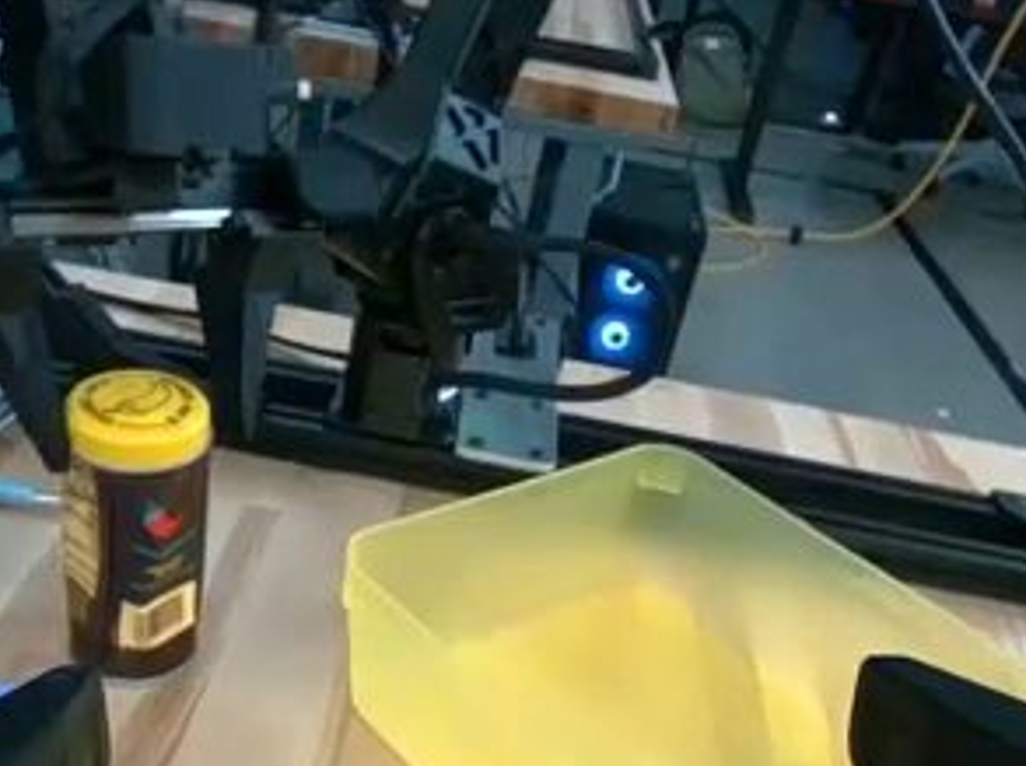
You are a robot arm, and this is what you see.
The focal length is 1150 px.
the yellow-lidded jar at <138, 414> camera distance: 37.1 cm
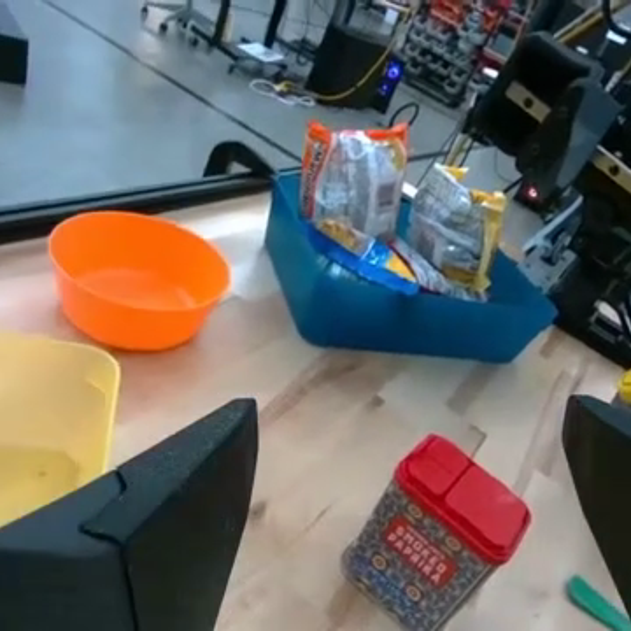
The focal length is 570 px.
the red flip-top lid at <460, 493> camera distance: 27.1 cm
